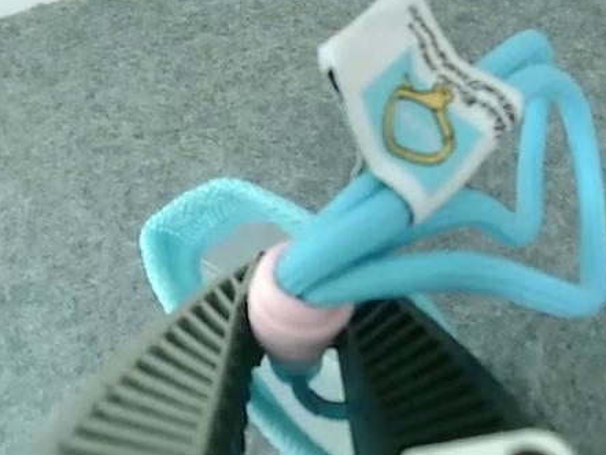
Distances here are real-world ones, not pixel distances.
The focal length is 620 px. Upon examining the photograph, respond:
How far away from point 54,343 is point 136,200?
7.5 centimetres

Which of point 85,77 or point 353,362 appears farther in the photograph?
point 85,77

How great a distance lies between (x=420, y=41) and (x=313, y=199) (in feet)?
0.68

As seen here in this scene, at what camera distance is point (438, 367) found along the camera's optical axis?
9.5cm

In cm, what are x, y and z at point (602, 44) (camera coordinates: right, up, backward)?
(15.1, 9.2, -30.0)

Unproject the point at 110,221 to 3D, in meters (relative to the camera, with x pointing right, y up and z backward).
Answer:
(-0.093, 0.003, -0.310)

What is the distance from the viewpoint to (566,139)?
29.1 centimetres

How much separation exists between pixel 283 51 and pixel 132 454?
0.26 m

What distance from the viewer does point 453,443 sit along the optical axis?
0.274ft

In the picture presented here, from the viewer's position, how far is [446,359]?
0.10 m

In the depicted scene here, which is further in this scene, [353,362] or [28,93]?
[28,93]

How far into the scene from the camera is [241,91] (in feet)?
1.03

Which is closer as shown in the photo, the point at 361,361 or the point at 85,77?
the point at 361,361

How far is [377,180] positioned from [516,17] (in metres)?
0.26

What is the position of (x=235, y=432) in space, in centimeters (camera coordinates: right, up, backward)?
(-1.0, -3.1, -9.7)

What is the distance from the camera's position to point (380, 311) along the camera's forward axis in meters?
0.11

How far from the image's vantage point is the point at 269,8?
12.79 inches

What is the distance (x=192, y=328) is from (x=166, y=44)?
0.25 m

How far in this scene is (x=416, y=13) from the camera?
9.4 cm

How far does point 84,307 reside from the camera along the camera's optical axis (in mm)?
303

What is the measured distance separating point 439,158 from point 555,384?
0.697ft
